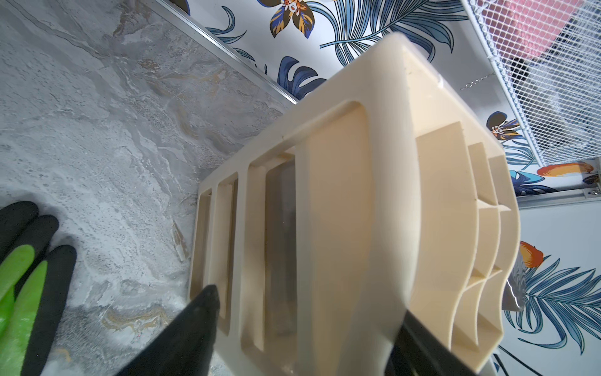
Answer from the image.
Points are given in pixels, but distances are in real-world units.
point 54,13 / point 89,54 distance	51mm
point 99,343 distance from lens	210mm
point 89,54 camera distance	259mm
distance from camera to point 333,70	430mm
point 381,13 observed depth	327mm
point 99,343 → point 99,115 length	232mm
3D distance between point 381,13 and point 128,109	388mm
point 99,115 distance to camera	251mm
